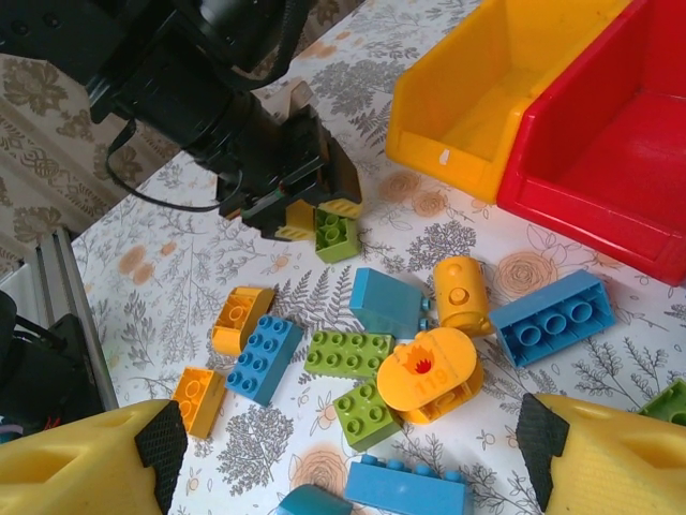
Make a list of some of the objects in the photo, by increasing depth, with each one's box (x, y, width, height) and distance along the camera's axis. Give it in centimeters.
1. blue toy brick: [345, 455, 128, 60]; 22.0 cm
2. blue toy brick: [490, 270, 125, 97]; 24.3 cm
3. orange toy block: [377, 327, 106, 97]; 24.5 cm
4. orange toy block: [434, 256, 60, 81]; 26.5 cm
5. blue toy brick: [349, 268, 81, 71]; 28.1 cm
6. blue toy brick: [226, 315, 77, 92]; 30.7 cm
7. orange toy block: [173, 367, 53, 72]; 31.9 cm
8. red plastic bin: [497, 0, 189, 285]; 31.9 cm
9. orange toy block: [212, 286, 62, 70]; 34.6 cm
10. yellow plastic bin: [386, 0, 244, 204]; 40.0 cm

